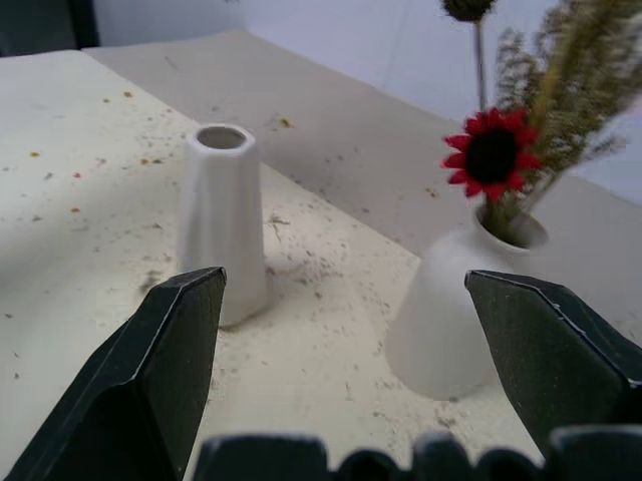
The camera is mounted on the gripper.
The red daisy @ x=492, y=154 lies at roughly 19.0 cm from the camera.
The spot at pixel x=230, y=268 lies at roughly 26.8 cm from the camera.
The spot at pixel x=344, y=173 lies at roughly 51.3 cm from the camera.
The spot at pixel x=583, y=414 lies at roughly 6.5 cm from the camera.
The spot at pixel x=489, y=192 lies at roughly 19.6 cm from the camera.
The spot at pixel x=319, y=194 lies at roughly 46.7 cm from the camera.
